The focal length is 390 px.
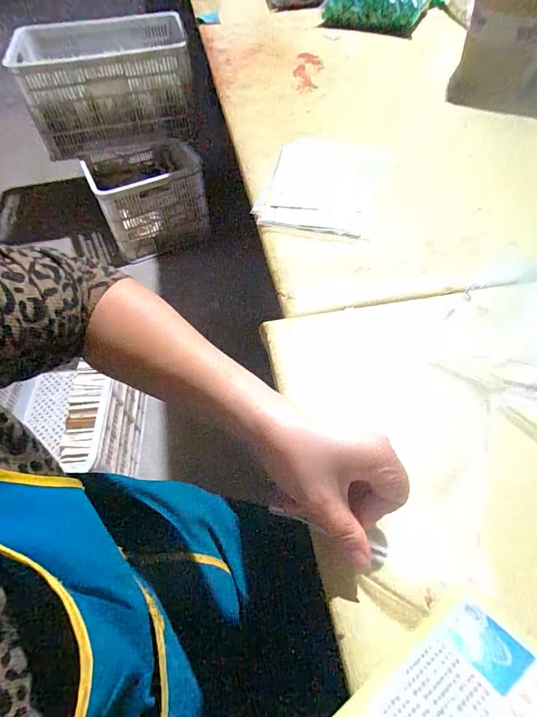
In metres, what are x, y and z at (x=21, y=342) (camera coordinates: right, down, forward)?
(-0.167, -0.011, 0.263)

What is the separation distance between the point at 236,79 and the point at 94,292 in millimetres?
711

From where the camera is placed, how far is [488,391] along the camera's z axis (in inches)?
14.95

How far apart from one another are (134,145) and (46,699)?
1.777 meters

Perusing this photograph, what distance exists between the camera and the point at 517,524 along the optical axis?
31.4 cm

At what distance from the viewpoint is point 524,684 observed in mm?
198

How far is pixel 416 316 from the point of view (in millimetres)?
428

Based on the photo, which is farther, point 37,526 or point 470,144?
point 470,144

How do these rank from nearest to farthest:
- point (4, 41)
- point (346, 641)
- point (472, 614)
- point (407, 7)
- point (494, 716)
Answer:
point (494, 716) → point (472, 614) → point (346, 641) → point (407, 7) → point (4, 41)

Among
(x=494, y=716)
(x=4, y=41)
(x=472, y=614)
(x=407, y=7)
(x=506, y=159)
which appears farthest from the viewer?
(x=4, y=41)

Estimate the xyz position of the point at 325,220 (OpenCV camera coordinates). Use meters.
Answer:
(0.082, -0.197, 0.554)

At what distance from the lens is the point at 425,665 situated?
224 millimetres

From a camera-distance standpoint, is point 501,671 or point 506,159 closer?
point 501,671

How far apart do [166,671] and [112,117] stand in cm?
170.6

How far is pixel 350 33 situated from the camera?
3.263ft

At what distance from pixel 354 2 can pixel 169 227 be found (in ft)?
2.885

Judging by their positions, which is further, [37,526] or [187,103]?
[187,103]

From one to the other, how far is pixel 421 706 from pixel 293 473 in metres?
0.140

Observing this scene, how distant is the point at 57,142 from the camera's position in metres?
1.488

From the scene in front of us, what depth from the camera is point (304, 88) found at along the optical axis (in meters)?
0.819

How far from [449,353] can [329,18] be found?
44.70 inches

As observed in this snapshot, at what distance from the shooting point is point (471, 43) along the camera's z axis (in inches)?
29.94

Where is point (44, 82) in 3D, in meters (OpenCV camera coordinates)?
(-0.753, -0.924, 1.302)
